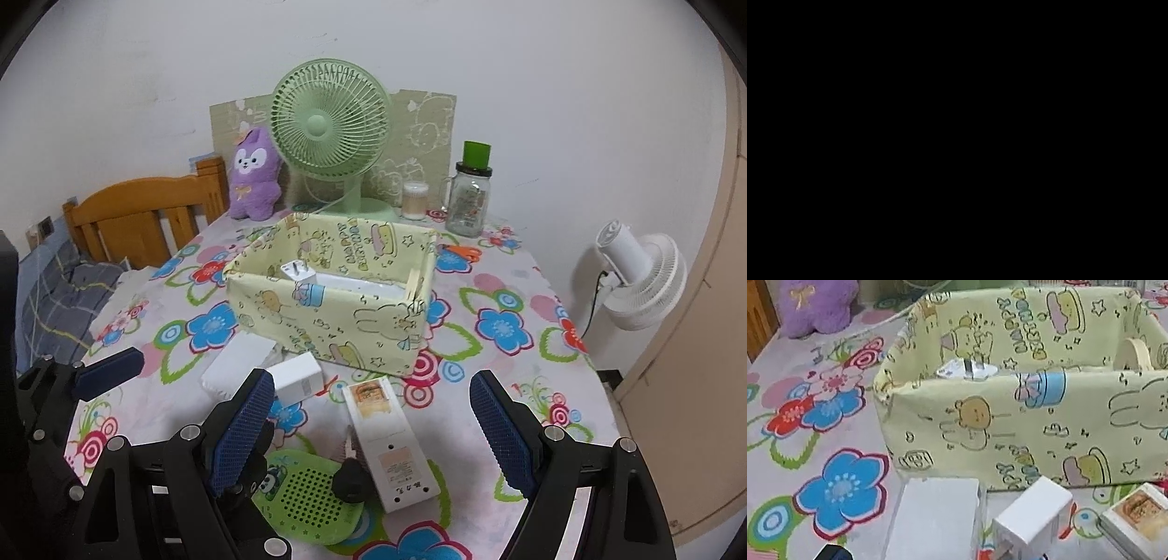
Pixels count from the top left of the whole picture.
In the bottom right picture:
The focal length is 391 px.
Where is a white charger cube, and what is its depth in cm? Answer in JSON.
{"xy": [1033, 521], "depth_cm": 21.8}
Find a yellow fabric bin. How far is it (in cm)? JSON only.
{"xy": [1038, 429], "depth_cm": 23.7}
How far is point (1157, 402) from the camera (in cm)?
22.4
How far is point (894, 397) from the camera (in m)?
0.219
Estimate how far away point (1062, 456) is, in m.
0.252
